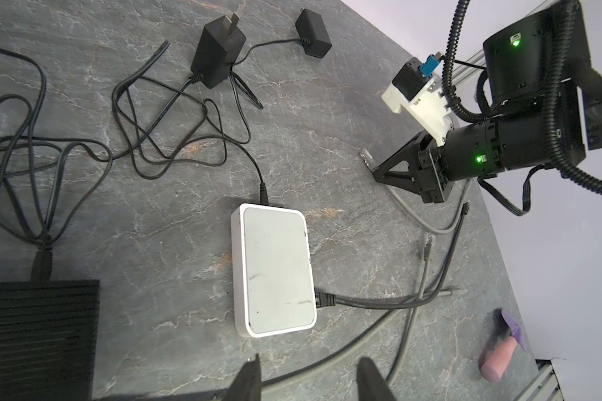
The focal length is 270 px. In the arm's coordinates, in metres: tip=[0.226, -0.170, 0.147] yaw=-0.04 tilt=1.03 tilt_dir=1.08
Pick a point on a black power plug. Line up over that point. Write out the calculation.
Black power plug: pixel (223, 38)
Where the gripper would land: (190, 365)
Offset right in the picture ≈ -0.027 m (measured parallel to the ground, though from here the point appears right of the landing spot)
Offset up in the picture ≈ 0.246 m
Picture right, in the arm's axes = (cos(yaw), sin(yaw)) = (cos(-0.04), sin(-0.04)) = (0.999, -0.040)
Picture up, in the arm's axes = (-sin(yaw), cos(yaw)) = (0.040, 0.999)
Move = offset right · picture right + offset up · picture up = -0.027 · (0.999, -0.040) + 0.246 · (0.040, 0.999) = (-0.017, 0.247) m
New position = tip + move = (0.226, -0.170) + (-0.017, 0.247) = (0.209, 0.077) m
Distance to move = √((-0.017)² + 0.247²) = 0.248 m
Already lined up (within 0.02 m)? 0.248 ≥ 0.02, so no
